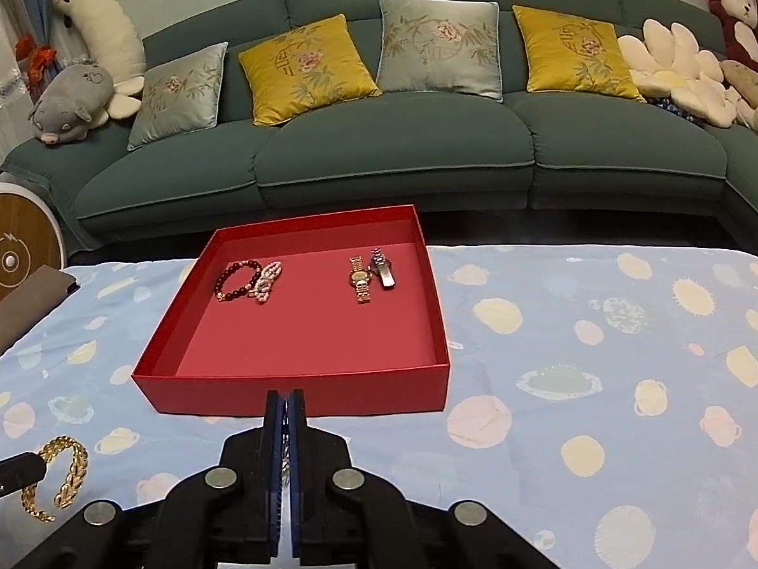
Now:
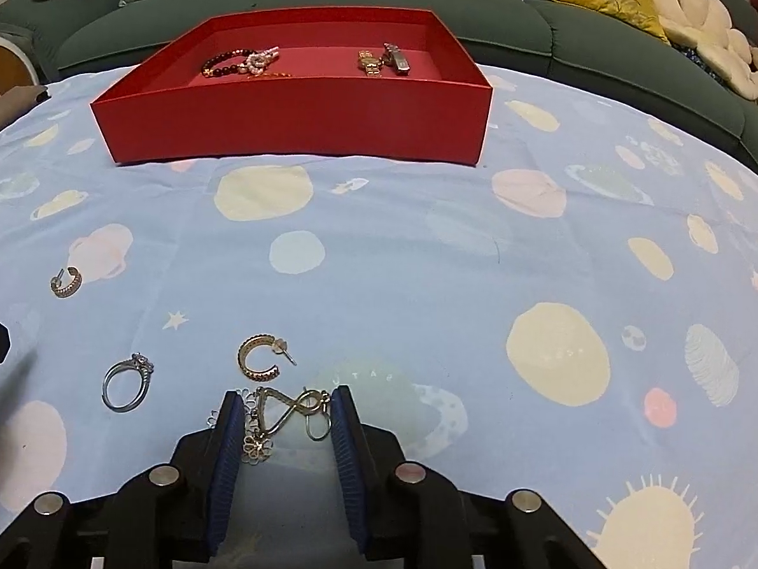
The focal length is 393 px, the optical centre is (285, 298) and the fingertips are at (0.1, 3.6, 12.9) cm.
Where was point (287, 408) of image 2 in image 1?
out of view
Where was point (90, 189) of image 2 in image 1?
[141, 431]
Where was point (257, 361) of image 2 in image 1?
out of view
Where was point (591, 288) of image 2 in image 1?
[514, 506]
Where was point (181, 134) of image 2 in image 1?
[206, 400]
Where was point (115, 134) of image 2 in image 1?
[155, 393]
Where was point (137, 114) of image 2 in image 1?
[171, 385]
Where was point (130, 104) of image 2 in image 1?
[165, 379]
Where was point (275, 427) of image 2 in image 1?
out of view
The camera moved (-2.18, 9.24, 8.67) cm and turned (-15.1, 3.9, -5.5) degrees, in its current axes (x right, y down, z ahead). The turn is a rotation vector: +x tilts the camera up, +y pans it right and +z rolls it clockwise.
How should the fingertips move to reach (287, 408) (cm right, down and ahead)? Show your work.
In image 1: out of view, so can't triangulate
Depth ≈ 12.8 cm
Right of the camera = (x - centre x) × depth / focal length = (287 - 285) × 12.8 / 393 = 0.1 cm
Down from the camera = (y - centre y) × depth / focal length = (408 - 298) × 12.8 / 393 = 3.6 cm
From the fingertips = (right, down, depth) - fingertips = (0.1, 3.6, 12.8) - (0.1, 3.6, 12.9) = (0.0, 0.0, -0.1) cm
Between the fingers? yes
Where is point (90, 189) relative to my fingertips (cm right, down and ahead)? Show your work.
In image 1: (141, 431)
Lens distortion: too large to triangulate
Depth ≈ 23.5 cm
Right of the camera ≈ -13.1 cm
Down from the camera ≈ -7.4 cm
From the fingertips = (right, down, depth) - fingertips = (-13.1, -7.4, 23.5) - (0.1, 3.6, 12.9) = (-13.2, -11.0, 10.6) cm
Between the fingers? no
